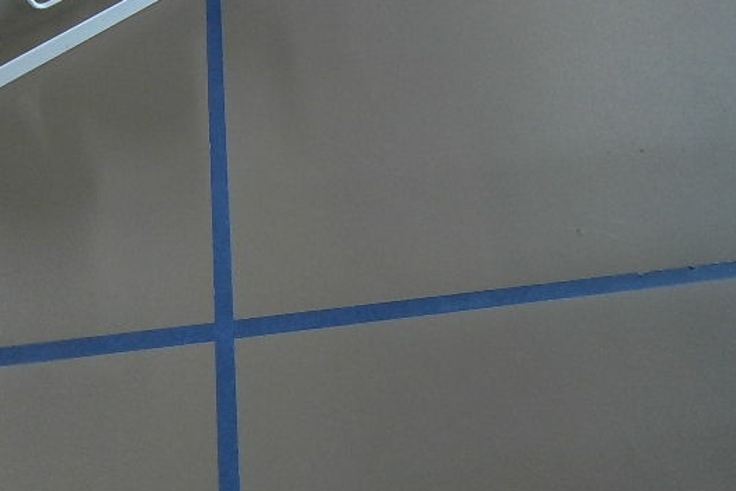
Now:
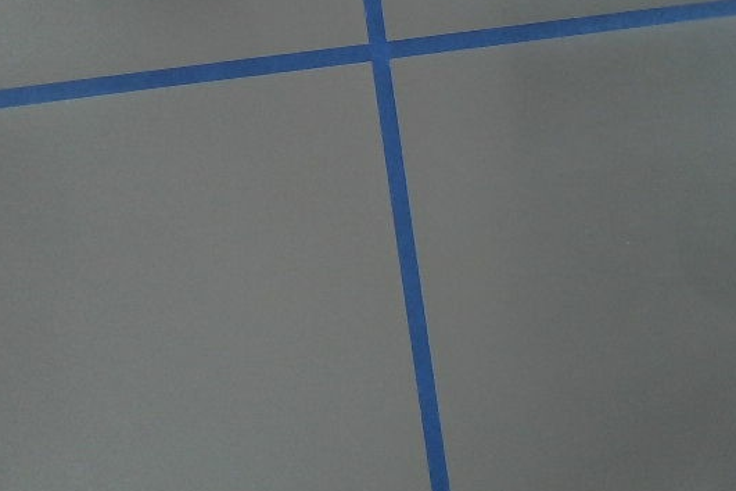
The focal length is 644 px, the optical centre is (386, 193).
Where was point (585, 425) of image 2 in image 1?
out of view
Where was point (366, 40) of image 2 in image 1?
[212, 319]
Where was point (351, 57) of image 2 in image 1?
[194, 336]
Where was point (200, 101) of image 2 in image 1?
[25, 383]
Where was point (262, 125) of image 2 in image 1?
[87, 410]
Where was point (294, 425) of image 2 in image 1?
out of view
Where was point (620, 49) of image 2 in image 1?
[481, 328]
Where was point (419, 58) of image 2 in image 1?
[266, 338]
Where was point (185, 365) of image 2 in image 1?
out of view
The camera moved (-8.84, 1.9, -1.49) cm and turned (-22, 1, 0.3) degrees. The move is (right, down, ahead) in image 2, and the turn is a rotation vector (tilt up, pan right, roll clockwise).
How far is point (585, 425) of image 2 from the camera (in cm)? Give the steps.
Match in image 1: out of view, so can't triangulate
Depth ≈ 36.3 cm
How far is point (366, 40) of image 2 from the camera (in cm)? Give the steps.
Match in image 1: (212, 319)
Lens distortion: small
Without the rotation = (212, 319) rotated by (22, -1, -0.3) degrees = (200, 70)
Parallax in x = 200 − 366 = -166 px
Pixels from centre = 200 − 386 = -186 px
Depth = (focal length × move right − pixels from centre × move ahead) ÷ parallax = (644 × (-8.84) − (-186) × (-1.49)) ÷ (-166) = (-5692.96 − 277.14) ÷ (-166) = -5970.1 ÷ (-166) = 36.0 cm
